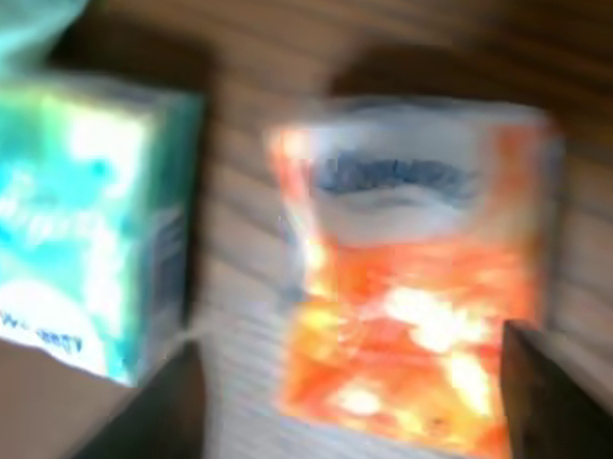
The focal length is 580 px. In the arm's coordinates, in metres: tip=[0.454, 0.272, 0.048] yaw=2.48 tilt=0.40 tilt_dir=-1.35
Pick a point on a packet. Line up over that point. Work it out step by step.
Packet: at (411, 175)
Going straight down, the gripper lands at: (373, 310)
Gap right in the image ~ 0.008 m
Gap up in the image ~ 0.029 m
Image right, in the arm's axes = (cos(yaw), sin(yaw)) = (cos(2.48), sin(2.48)) = (-0.789, 0.614)
Image up, in the arm's axes = (-sin(yaw), cos(yaw)) = (-0.614, -0.789)
Move = gap right * image right + gap up * image up = 0.008 * (-0.789, 0.614) + 0.029 * (-0.614, -0.789) = (-0.024, -0.018) m
Target = tip + move = (0.454, 0.272) + (-0.024, -0.018) = (0.430, 0.254) m
Distance to move = sqrt((-0.024)**2 + (-0.018)**2) = 0.030 m
Lined up before moving (within 0.02 m)? 0.030 >= 0.02, so no
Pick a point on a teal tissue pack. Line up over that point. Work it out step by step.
Teal tissue pack: at (90, 138)
Going straight down, the gripper lands at: (373, 310)
Gap right in the image ~ -0.067 m
Gap up in the image ~ 0.033 m
Image right, in the arm's axes = (cos(yaw), sin(yaw)) = (cos(2.48), sin(2.48)) = (-0.789, 0.614)
Image up, in the arm's axes = (-sin(yaw), cos(yaw)) = (-0.614, -0.789)
Move = gap right * image right + gap up * image up = -0.067 * (-0.789, 0.614) + 0.033 * (-0.614, -0.789) = (0.033, -0.067) m
Target = tip + move = (0.454, 0.272) + (0.033, -0.067) = (0.487, 0.205) m
Distance to move = sqrt(0.033**2 + (-0.067)**2) = 0.075 m
Lined up before moving (within 0.02 m)? 0.075 >= 0.02, so no
